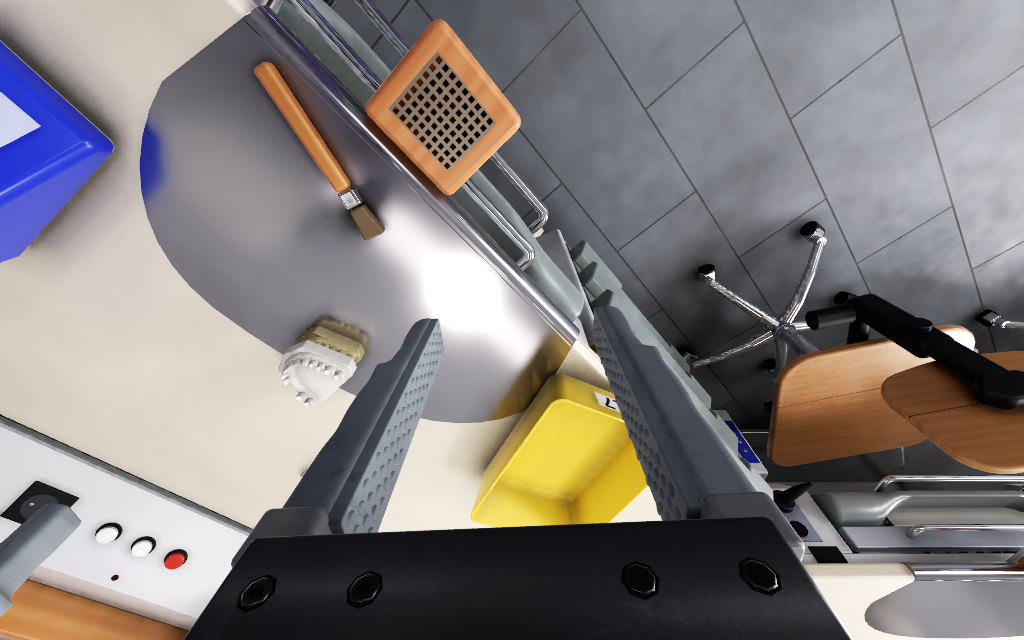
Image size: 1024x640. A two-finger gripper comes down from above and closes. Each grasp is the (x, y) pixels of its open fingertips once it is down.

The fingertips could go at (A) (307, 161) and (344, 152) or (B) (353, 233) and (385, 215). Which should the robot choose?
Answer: A

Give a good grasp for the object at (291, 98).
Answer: [[308, 166], [344, 148]]

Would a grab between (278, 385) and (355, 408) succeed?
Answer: No

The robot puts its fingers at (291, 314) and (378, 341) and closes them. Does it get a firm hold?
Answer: No

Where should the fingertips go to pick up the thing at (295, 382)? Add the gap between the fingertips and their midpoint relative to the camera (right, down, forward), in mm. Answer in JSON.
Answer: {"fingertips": [[280, 340], [355, 380]], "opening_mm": 84, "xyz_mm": [-203, 43, 405]}

